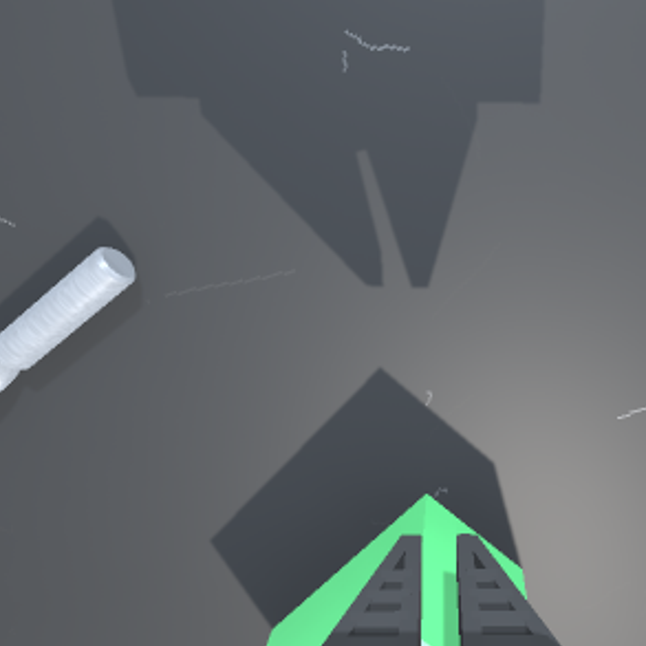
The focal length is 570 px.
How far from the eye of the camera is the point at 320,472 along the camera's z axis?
7.65 inches

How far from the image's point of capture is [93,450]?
21.0 cm

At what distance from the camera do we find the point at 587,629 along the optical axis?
0.193 metres

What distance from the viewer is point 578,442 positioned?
0.170 metres

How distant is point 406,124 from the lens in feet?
0.499

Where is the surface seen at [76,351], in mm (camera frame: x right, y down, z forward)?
(-75, 10, 198)

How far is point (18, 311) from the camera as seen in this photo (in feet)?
0.647

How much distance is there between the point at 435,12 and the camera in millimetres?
142

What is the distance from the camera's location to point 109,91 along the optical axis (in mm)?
168

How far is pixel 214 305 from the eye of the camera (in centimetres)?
18.2
